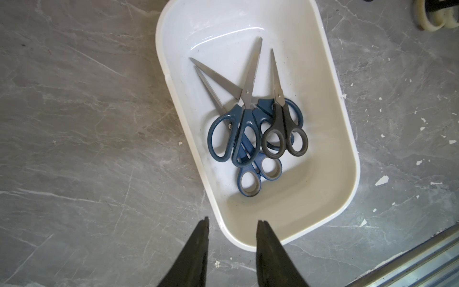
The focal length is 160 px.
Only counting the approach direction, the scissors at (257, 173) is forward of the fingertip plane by 11cm.
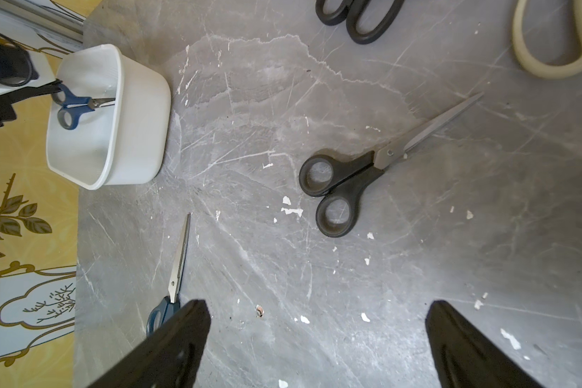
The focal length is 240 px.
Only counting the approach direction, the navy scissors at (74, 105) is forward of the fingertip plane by 28cm.
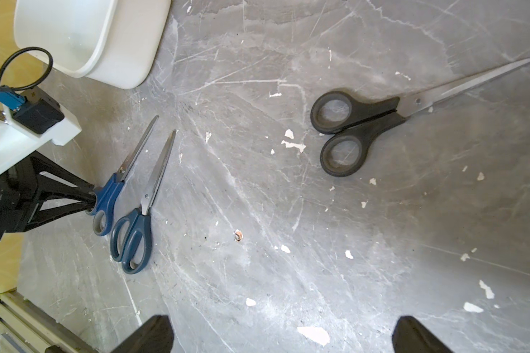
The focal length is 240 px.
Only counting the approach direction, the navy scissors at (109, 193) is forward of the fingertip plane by 22cm.
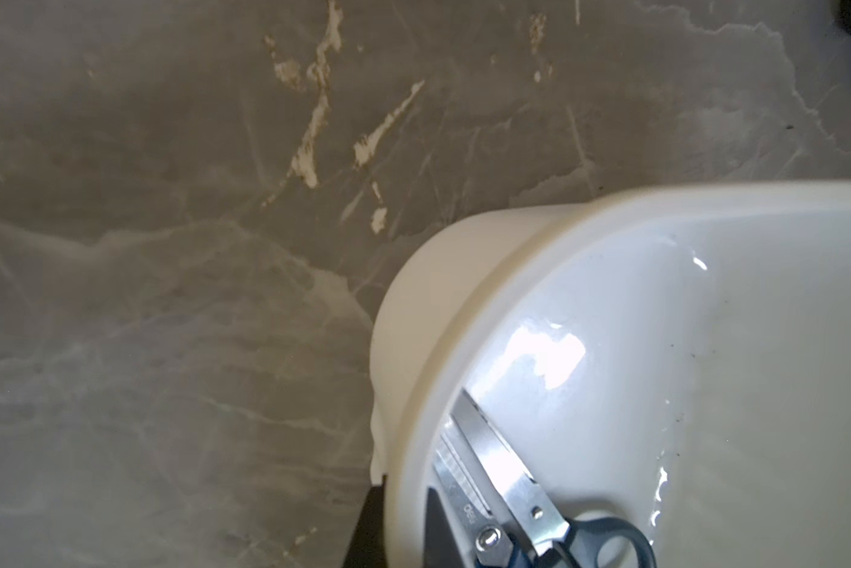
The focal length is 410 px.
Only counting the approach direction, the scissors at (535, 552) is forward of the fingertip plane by 3cm.
